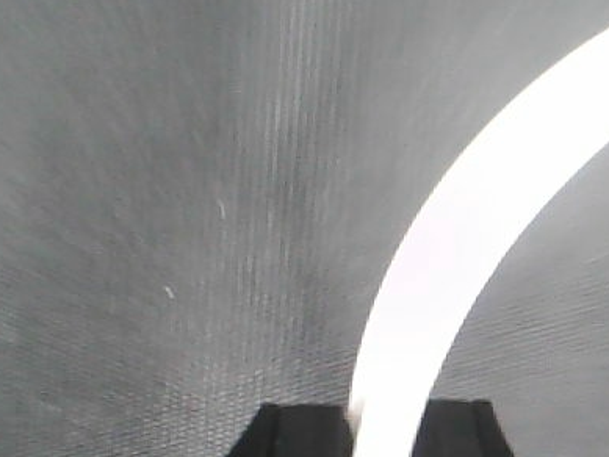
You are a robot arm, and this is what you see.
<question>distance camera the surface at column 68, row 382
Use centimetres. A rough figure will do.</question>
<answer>20cm</answer>
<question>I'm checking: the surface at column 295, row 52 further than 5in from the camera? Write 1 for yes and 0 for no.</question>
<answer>1</answer>
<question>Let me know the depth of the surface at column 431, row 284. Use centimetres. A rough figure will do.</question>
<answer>11cm</answer>
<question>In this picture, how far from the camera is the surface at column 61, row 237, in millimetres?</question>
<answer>203mm</answer>
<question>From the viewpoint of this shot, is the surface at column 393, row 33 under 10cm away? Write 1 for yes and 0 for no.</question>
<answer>0</answer>
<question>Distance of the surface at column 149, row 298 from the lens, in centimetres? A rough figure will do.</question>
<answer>20cm</answer>
